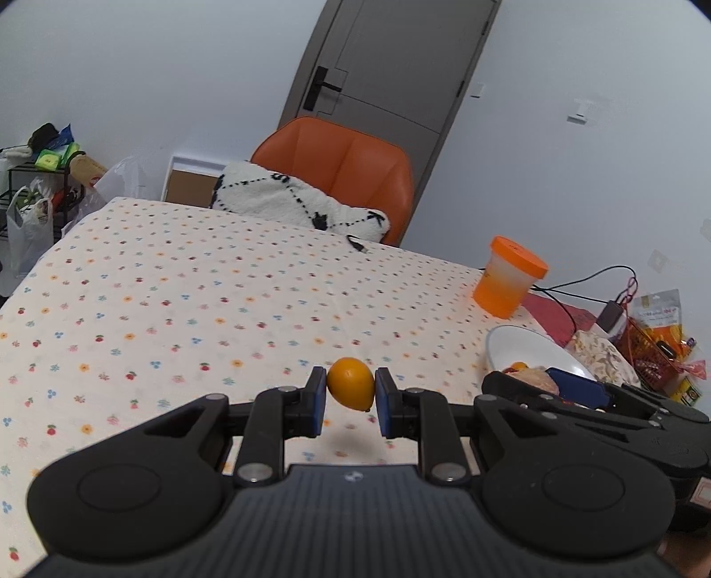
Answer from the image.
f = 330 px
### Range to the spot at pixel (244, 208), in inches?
Estimated at 31 inches.

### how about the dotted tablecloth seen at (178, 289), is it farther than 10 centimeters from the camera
Yes

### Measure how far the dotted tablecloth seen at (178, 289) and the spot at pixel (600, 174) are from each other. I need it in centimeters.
Best guess: 120 centimeters.

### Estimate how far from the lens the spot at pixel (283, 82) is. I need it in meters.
Its depth is about 1.33 meters.

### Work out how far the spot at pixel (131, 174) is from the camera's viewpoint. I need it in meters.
Approximately 1.16 meters.

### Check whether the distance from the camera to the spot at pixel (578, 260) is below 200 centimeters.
Yes

